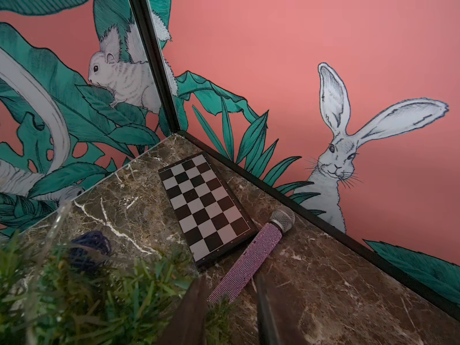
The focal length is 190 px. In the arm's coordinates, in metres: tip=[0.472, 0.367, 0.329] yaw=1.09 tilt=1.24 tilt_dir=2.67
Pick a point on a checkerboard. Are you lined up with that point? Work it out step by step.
Checkerboard: at (216, 224)
Where the gripper would land, going straight down: below the picture
Offset right in the picture ~ -0.033 m
Offset up in the picture ~ 0.197 m
Picture right, in the arm's axes = (cos(yaw), sin(yaw)) = (cos(1.09), sin(1.09)) = (0.462, 0.887)
Picture up, in the arm's axes = (-sin(yaw), cos(yaw)) = (-0.887, 0.462)
Move = offset right * picture right + offset up * picture up = -0.033 * (0.462, 0.887) + 0.197 * (-0.887, 0.462) = (-0.190, 0.062) m
New position = tip + move = (0.472, 0.367) + (-0.190, 0.062) = (0.282, 0.429) m
Length of the move = sqrt((-0.190)**2 + 0.062**2) = 0.200 m
Lined up (within 0.02 m)? 0.200 >= 0.02, so no
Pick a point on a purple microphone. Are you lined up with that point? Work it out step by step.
Purple microphone: at (262, 245)
Where the gripper would land, going straight down: below the picture
Offset right in the picture ~ 0.061 m
Offset up in the picture ~ 0.149 m
Picture right, in the arm's axes = (cos(yaw), sin(yaw)) = (cos(1.09), sin(1.09)) = (0.462, 0.887)
Picture up, in the arm's axes = (-sin(yaw), cos(yaw)) = (-0.887, 0.462)
Move = offset right * picture right + offset up * picture up = 0.061 * (0.462, 0.887) + 0.149 * (-0.887, 0.462) = (-0.104, 0.123) m
New position = tip + move = (0.472, 0.367) + (-0.104, 0.123) = (0.368, 0.490) m
Length of the move = sqrt((-0.104)**2 + 0.123**2) = 0.161 m
Lined up (within 0.02 m)? 0.161 >= 0.02, so no
